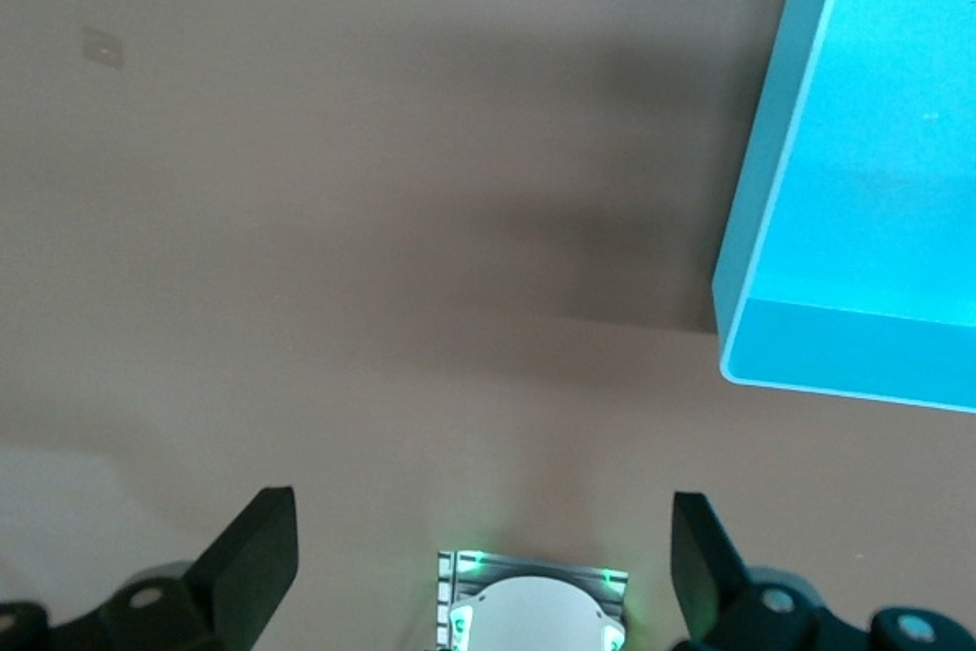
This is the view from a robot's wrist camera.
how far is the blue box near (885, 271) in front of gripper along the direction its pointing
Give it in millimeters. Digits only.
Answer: 310
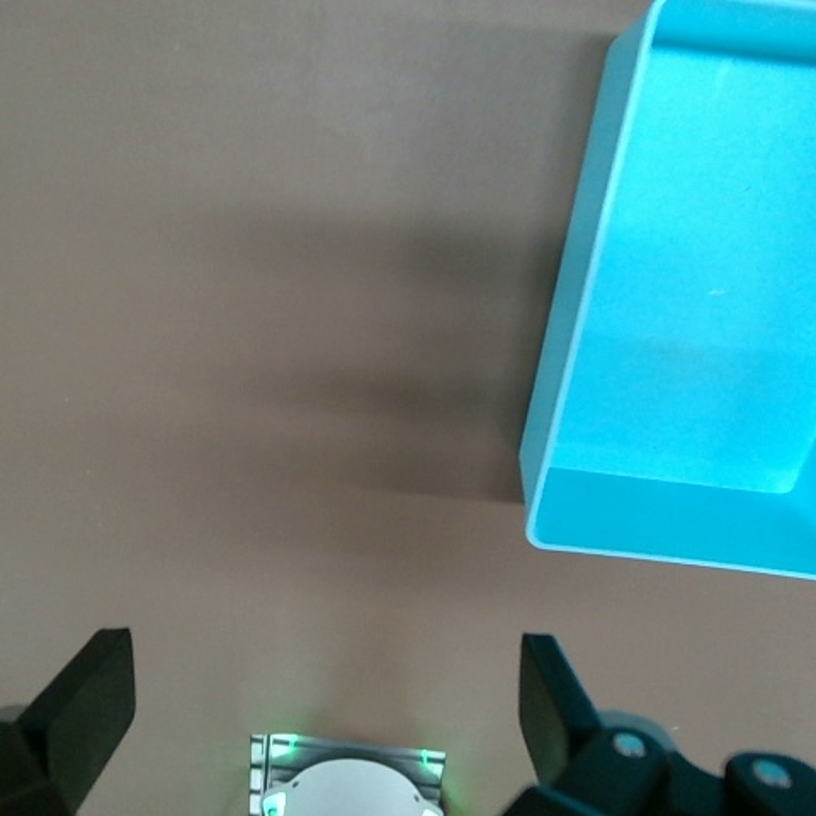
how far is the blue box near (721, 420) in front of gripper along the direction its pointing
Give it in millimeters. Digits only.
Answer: 335
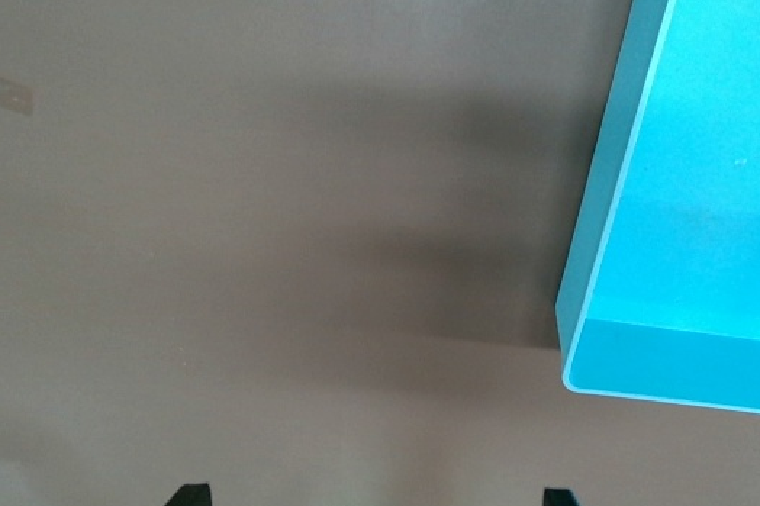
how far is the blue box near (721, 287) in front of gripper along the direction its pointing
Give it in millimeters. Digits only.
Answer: 317
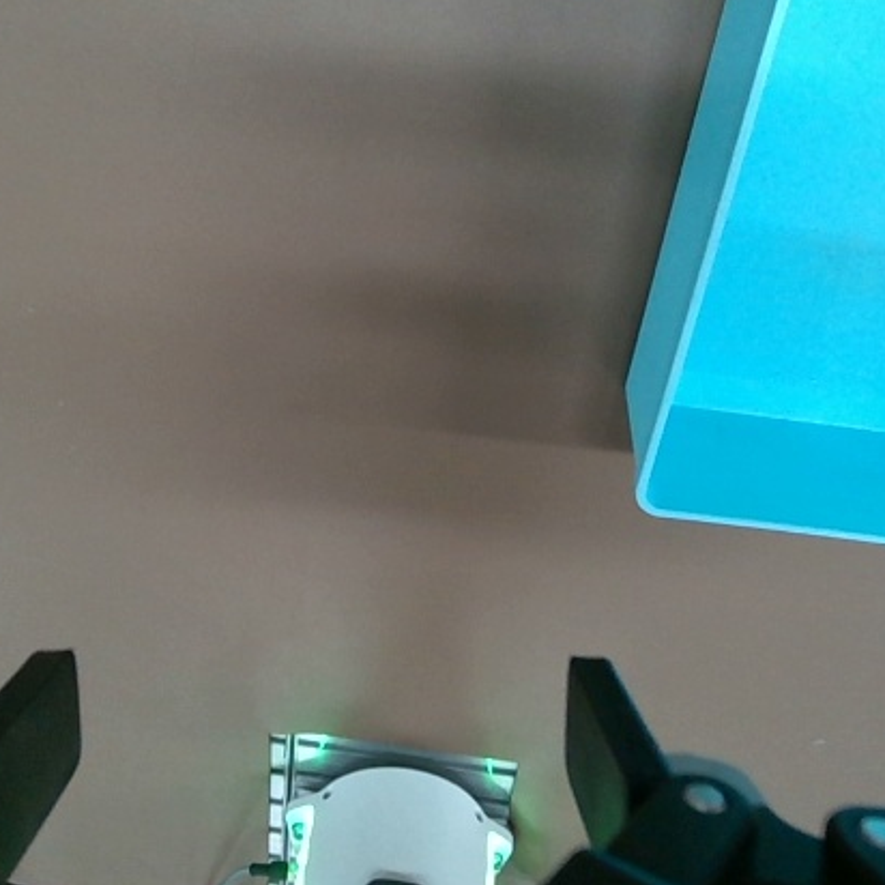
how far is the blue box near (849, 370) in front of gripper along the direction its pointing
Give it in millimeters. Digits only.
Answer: 308
